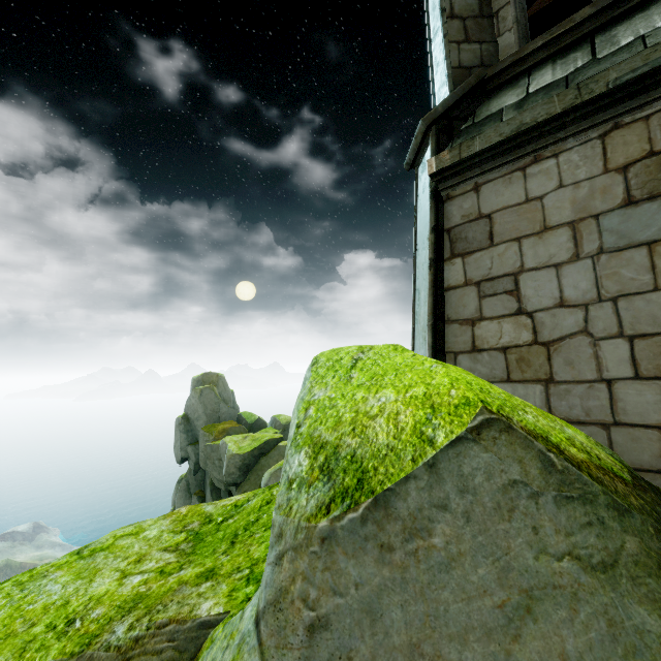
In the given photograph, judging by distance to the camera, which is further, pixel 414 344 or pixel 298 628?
pixel 414 344

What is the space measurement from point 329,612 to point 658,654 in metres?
0.91

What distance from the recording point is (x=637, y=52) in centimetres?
283

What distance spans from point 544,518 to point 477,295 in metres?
2.83

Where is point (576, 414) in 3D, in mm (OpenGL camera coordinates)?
(2140, -731, -2871)

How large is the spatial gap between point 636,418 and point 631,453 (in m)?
0.28

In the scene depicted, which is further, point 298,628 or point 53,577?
point 53,577

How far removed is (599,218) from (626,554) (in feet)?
9.41

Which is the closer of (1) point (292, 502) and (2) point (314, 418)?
(1) point (292, 502)

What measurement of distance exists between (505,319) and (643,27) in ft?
9.28

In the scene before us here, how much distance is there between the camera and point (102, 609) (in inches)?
59.3

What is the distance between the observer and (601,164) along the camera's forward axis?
9.53ft

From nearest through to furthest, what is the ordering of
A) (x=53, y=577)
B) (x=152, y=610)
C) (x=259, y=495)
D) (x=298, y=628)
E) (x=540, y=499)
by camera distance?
(x=298, y=628)
(x=540, y=499)
(x=152, y=610)
(x=53, y=577)
(x=259, y=495)

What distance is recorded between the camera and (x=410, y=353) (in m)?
2.00

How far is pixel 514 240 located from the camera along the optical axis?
3340mm

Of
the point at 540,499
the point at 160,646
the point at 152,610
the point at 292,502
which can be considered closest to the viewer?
the point at 540,499

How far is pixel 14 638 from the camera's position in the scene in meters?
1.42

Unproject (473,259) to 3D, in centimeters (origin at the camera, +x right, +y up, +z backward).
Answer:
(157, 77, -362)

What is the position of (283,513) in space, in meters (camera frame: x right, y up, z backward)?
(-0.17, -0.67, -1.21)

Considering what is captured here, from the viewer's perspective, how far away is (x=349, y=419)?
1463mm

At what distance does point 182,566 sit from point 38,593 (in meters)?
0.69

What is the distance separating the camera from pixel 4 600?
1.63m

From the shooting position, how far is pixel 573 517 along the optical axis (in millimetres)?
1062
